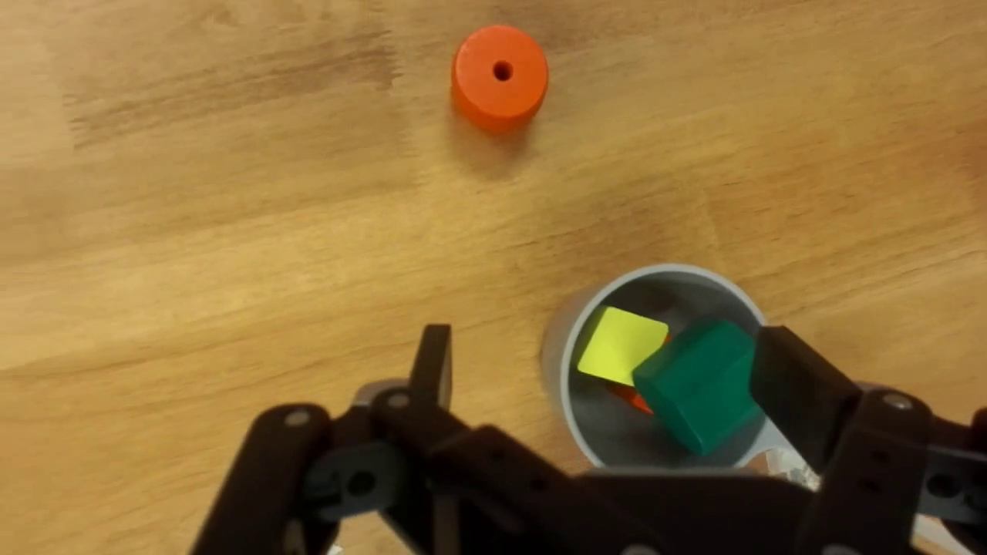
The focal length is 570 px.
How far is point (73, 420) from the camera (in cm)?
23.1
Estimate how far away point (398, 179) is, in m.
0.251
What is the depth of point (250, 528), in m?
0.081
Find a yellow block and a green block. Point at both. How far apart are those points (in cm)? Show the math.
Yellow block: pixel (625, 340), depth ≈ 22.6 cm
Green block: pixel (694, 376), depth ≈ 21.3 cm
Difference in the image plane ≈ 2.6 cm
Depth difference = 22.6 - 21.3 = 1.3 cm
Distance = sqrt(difference in the image plane^2 + depth difference^2) = sqrt(2.6^2 + 1.3^2) = 2.9 cm
